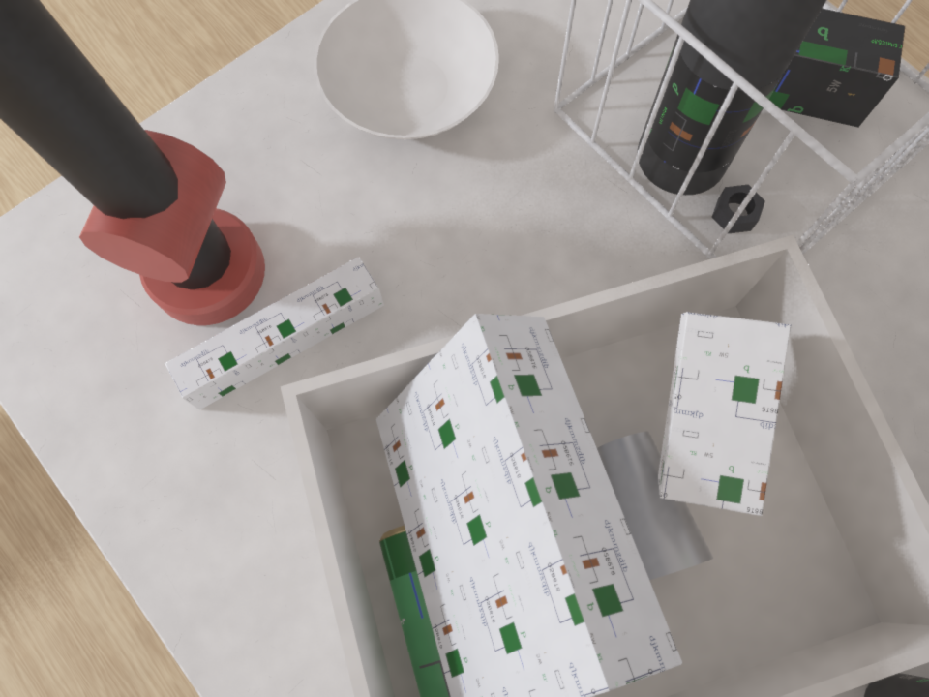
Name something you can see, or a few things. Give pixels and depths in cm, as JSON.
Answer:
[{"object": "box", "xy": [723, 411], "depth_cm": 48.7}]

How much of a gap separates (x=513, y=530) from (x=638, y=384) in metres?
0.246

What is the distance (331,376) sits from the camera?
0.538 metres

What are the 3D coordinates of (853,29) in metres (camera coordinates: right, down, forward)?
(0.355, -0.291, 0.683)

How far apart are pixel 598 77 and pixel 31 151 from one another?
151.7 cm

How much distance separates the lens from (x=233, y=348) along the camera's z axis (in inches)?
24.76

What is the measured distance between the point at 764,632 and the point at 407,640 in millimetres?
281

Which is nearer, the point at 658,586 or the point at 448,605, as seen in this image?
the point at 448,605

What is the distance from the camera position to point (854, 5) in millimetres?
1836

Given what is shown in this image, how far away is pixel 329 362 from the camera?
667mm

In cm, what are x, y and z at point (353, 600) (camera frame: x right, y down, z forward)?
(-7.7, 17.5, 51.9)

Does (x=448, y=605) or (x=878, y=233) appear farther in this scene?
(x=878, y=233)

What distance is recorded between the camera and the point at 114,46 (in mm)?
1827

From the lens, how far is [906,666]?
1.550ft

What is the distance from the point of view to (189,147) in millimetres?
559

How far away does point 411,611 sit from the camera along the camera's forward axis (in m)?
0.551

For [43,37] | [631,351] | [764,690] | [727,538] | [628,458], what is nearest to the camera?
[43,37]

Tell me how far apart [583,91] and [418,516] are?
45.8 cm
